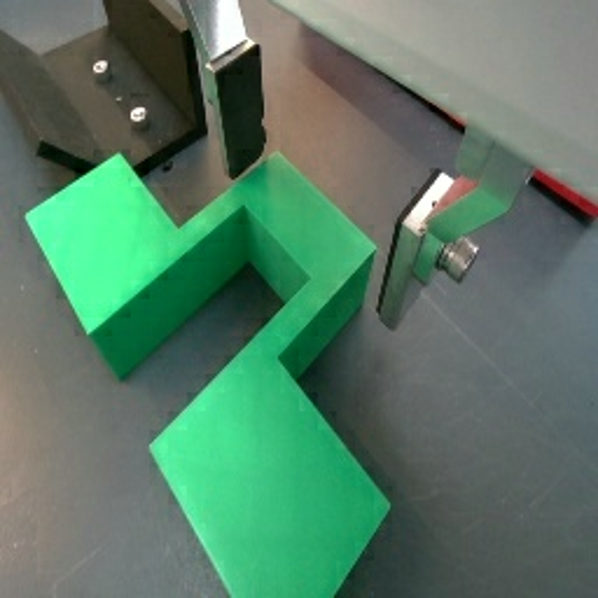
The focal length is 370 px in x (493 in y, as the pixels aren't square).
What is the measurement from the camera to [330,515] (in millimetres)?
104

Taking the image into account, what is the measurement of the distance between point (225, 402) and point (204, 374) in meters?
0.040

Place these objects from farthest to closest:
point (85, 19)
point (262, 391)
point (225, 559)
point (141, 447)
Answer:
1. point (85, 19)
2. point (141, 447)
3. point (262, 391)
4. point (225, 559)

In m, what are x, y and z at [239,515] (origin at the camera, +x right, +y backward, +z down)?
(-0.015, -0.104, 0.046)

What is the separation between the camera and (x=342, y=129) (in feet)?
0.742

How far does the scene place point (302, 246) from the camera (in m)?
0.147

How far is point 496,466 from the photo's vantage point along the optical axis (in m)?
0.140

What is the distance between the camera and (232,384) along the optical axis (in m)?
0.121

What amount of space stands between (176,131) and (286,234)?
10.7cm

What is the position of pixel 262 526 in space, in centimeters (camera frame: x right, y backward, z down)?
(-0.8, -10.2, 4.8)

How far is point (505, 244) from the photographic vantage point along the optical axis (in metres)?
0.188

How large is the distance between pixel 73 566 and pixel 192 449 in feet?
0.188

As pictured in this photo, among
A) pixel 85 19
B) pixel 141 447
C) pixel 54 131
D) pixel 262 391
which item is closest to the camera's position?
pixel 262 391

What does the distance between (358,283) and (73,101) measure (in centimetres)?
20.0

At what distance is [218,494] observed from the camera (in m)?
0.106

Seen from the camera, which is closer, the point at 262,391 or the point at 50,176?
the point at 262,391

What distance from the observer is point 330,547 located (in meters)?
0.100

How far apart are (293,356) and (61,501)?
94 mm

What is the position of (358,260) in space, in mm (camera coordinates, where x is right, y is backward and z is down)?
(26, -144, -11)

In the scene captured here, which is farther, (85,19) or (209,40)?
(85,19)

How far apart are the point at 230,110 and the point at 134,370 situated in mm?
93

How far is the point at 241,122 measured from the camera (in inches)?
6.42

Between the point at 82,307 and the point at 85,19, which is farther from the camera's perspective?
the point at 85,19
